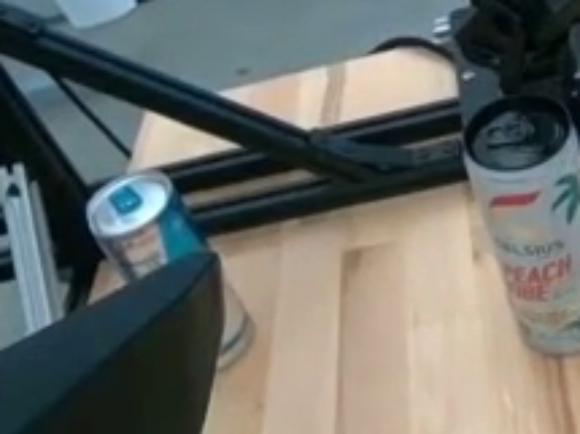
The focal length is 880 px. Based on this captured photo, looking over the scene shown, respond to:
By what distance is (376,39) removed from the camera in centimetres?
229.2

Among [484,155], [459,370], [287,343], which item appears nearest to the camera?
[484,155]

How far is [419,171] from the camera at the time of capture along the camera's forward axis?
24.70 inches

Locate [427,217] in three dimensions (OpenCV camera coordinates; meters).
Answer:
(0.098, 0.000, 0.614)

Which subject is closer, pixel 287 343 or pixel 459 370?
pixel 459 370

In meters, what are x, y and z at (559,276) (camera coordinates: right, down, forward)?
(0.142, 0.031, 0.449)

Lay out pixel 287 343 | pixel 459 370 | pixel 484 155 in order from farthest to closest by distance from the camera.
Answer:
pixel 287 343 > pixel 459 370 > pixel 484 155

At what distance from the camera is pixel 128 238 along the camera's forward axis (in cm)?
51.2

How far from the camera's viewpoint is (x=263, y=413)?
55.5cm

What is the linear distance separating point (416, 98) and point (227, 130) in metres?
0.178

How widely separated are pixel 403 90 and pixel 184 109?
20.6 cm

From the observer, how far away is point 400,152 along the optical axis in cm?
63.7

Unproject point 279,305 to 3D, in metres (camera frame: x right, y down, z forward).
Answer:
(-0.005, 0.059, 0.611)

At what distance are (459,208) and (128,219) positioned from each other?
9.05 inches

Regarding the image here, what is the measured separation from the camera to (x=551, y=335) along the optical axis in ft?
1.593

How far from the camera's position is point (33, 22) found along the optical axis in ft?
1.878

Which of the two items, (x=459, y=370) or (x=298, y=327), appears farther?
(x=298, y=327)

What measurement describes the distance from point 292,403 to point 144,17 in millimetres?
2429

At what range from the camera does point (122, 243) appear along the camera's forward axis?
51.5 cm

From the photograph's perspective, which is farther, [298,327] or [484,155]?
[298,327]

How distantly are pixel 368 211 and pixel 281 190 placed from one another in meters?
0.071

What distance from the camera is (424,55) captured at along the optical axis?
2.445ft

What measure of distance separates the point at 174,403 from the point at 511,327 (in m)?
0.459
